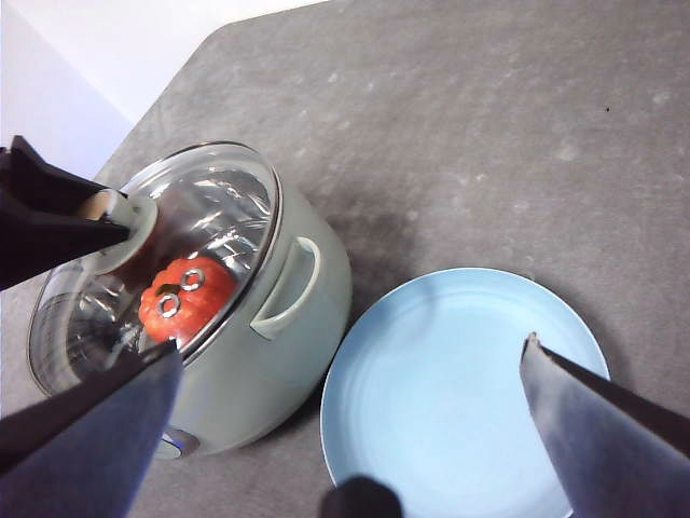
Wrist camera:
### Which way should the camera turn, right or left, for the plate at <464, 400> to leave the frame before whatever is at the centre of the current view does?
left

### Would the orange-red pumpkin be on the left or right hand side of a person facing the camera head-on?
right

